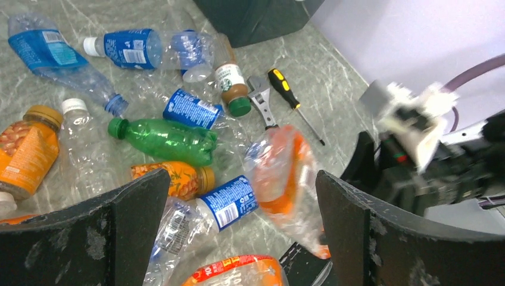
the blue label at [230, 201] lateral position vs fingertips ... 2.4 cm to the left
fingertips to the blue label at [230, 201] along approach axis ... 8.6 cm
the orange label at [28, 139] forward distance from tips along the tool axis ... 11.2 cm
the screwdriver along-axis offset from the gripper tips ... 37.0 cm
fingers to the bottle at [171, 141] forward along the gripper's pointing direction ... 15.6 cm
